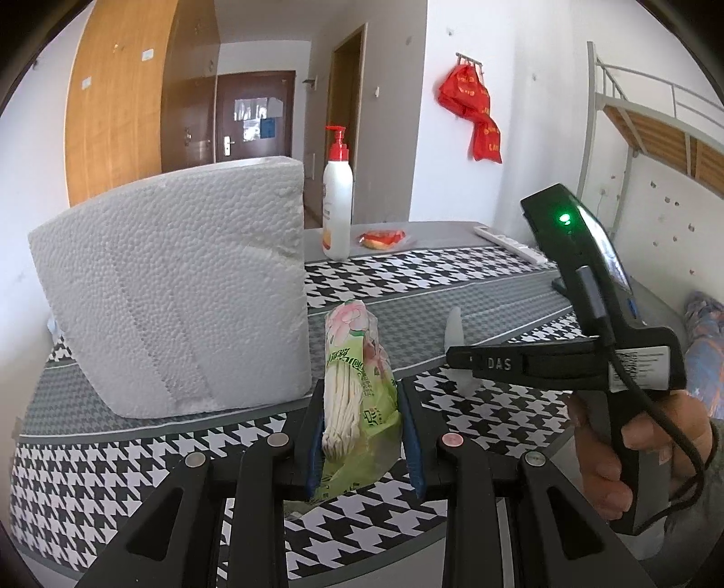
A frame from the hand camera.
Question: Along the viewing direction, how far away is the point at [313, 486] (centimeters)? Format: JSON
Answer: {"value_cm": 6.9}

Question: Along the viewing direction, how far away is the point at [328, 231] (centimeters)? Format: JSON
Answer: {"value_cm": 38.8}

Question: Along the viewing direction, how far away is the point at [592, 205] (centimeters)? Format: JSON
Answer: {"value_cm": 153.3}

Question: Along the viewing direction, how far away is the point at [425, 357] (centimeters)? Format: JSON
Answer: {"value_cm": 24.9}

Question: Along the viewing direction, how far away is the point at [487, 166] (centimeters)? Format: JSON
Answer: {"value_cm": 145.0}

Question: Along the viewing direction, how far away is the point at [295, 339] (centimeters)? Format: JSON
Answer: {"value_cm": 16.6}

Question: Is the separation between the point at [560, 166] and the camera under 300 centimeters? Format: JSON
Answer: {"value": true}

